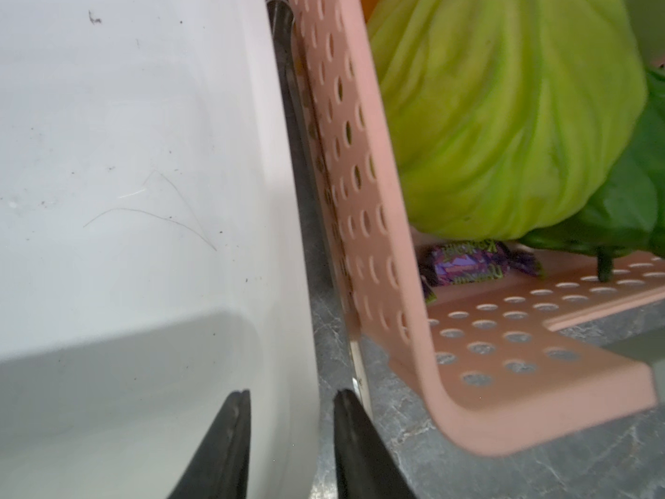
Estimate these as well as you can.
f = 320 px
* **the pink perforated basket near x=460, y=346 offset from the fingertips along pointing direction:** 2 cm
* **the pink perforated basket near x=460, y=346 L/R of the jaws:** Right
